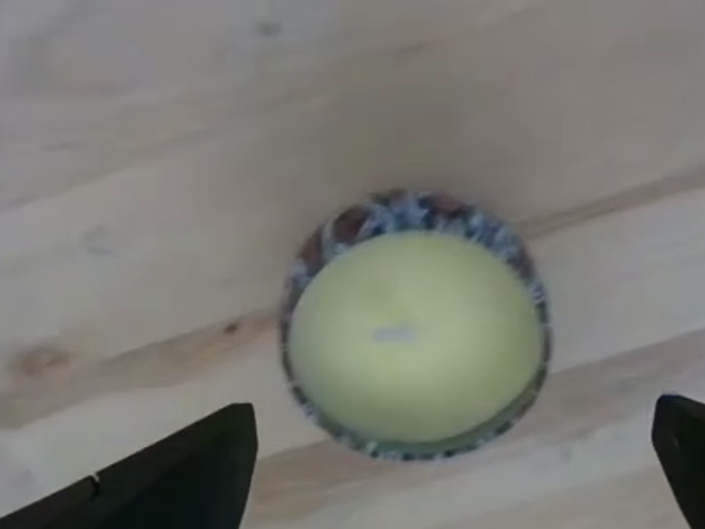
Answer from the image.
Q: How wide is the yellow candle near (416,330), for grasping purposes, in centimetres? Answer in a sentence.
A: The estimated width of the yellow candle near (416,330) is 5.5 centimetres.
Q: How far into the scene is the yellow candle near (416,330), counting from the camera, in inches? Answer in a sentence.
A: From the lens, the yellow candle near (416,330) is about 5.1 inches away.
